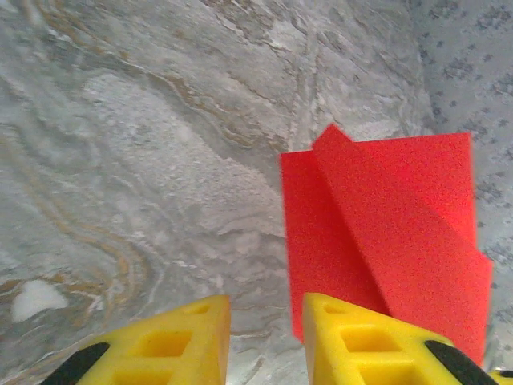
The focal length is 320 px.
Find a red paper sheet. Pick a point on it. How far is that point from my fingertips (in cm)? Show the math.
Where the fingertips would meet: pixel (264, 311), depth ≈ 9.3 cm
Red paper sheet: pixel (380, 210), depth ≈ 14.0 cm
Forward = object depth - fingertip depth = 14.0 - 9.3 = 4.7 cm
Right of the fingertips ≈ 5.2 cm
Down from the fingertips ≈ -2.7 cm
Distance = √(forward² + right² + down²) = √(4.7² + 5.2² + (-2.7)²) = 7.5 cm
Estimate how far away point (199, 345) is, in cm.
6.4
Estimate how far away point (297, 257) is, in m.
0.17
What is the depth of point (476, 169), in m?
0.57
